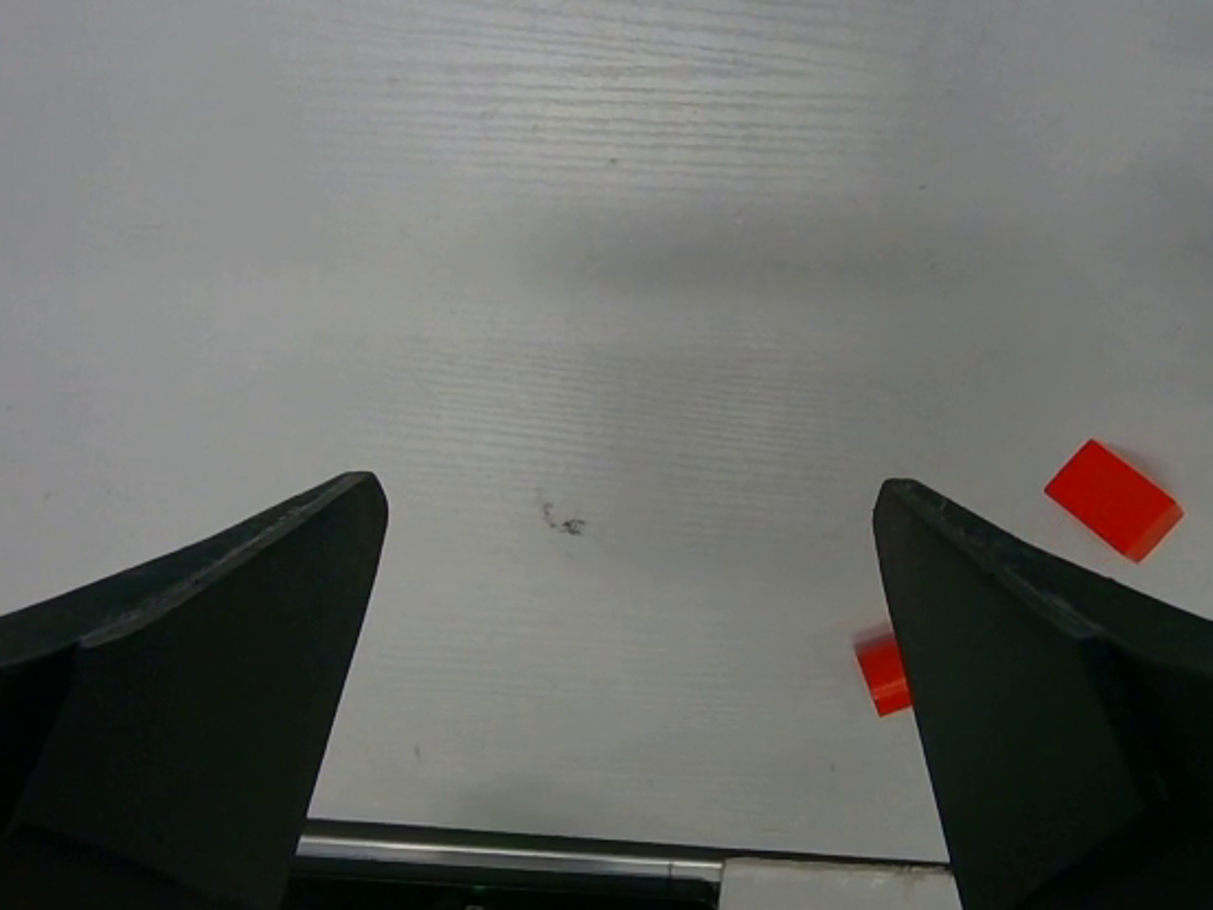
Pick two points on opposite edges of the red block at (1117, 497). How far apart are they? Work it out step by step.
Real size: about 2.5 cm
Opposite edges: (1091, 530), (1138, 472)
Size in the image = sqrt((1138 - 1091)^2 + (530 - 472)^2) = 75 px
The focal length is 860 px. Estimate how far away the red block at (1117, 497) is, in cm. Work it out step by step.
Depth = focal length * real size / size in the image = 860 * 2.5 / 75 = 28.7 cm
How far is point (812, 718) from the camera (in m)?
0.332
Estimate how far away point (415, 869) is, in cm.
35.5
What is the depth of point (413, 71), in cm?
27.6
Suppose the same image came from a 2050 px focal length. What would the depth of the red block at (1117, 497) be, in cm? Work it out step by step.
Depth = focal length * real size / size in the image = 2050 * 2.5 / 75 = 68.3 cm
